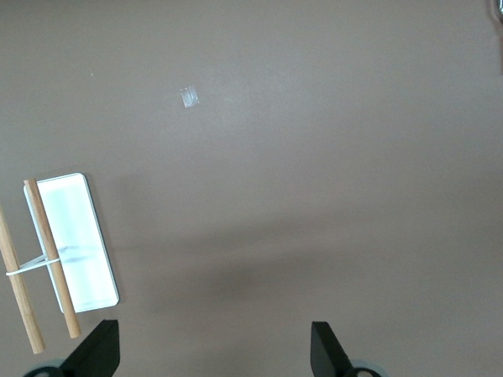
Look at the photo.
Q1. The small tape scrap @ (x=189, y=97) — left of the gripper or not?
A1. yes

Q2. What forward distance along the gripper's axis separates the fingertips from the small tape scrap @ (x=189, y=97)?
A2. That'd be 0.382 metres.

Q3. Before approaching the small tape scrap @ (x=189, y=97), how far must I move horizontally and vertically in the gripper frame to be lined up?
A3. It's 0.068 metres left and 0.204 metres up in the gripper's frame.

